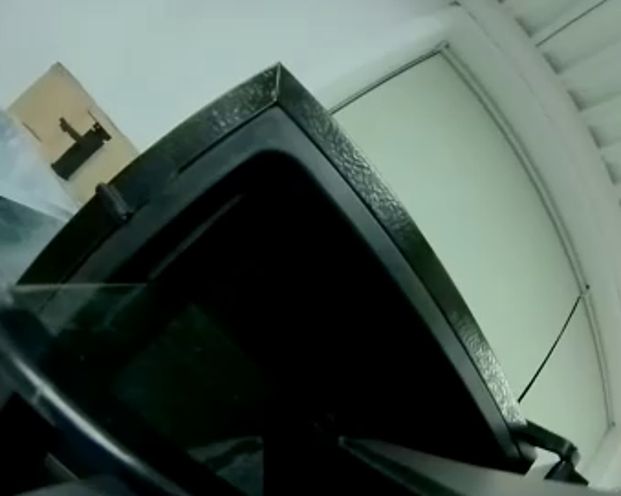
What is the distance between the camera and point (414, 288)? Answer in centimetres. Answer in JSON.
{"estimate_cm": 14.6}
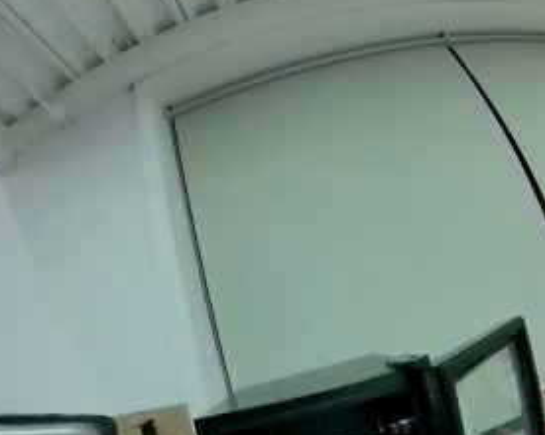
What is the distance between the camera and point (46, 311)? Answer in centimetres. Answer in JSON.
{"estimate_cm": 121.7}
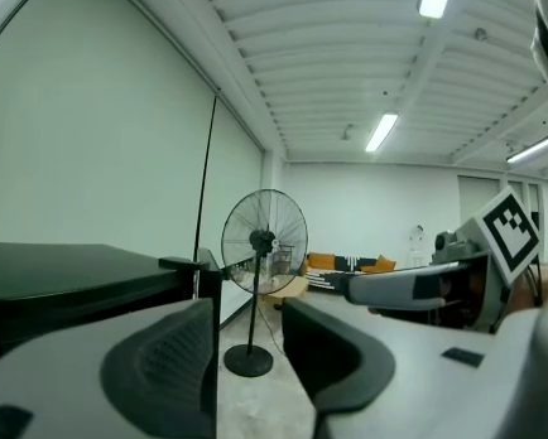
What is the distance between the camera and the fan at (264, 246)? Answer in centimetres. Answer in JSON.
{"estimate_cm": 137.5}
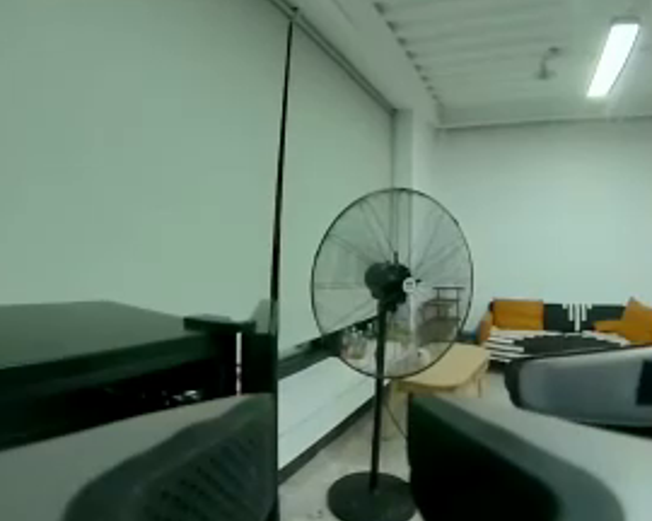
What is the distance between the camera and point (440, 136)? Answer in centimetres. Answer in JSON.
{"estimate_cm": 397.2}
